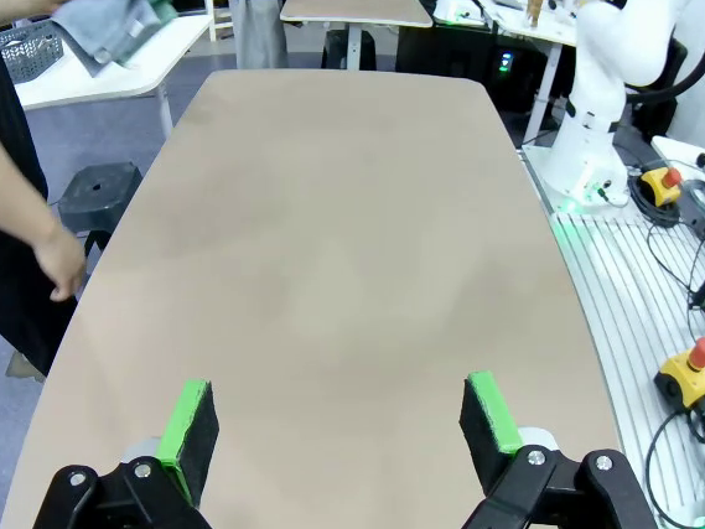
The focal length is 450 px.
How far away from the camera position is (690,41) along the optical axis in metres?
1.935

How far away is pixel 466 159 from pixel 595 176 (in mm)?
330

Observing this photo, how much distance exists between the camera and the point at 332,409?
401 millimetres

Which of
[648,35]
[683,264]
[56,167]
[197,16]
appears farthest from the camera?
[56,167]

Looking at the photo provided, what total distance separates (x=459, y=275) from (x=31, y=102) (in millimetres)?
1055

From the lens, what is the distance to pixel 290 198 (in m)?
0.603

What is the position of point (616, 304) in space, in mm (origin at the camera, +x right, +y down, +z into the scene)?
(456, 68, 684)

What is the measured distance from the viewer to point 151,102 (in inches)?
100.03

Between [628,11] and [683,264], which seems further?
[683,264]

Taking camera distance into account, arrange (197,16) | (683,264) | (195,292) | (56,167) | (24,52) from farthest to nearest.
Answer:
(56,167) → (197,16) → (24,52) → (683,264) → (195,292)

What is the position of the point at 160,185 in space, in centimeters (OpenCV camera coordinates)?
(-28.6, -11.9, 62.2)

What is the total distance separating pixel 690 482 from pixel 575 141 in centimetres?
64.7

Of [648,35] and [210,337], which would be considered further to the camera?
[648,35]

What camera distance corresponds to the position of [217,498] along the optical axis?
334 millimetres

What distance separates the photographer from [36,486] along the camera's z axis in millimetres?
312

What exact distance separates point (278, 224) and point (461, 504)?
15.36 inches

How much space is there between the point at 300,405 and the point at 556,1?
2541 millimetres

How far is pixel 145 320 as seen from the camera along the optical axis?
0.455 meters

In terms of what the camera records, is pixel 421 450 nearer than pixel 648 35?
Yes

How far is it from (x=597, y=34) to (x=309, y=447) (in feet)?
2.513

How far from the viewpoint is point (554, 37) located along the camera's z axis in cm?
153.1

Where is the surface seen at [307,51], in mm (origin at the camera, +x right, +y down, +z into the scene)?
(-300, -1475, 2869)

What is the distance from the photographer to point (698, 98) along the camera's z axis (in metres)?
2.014
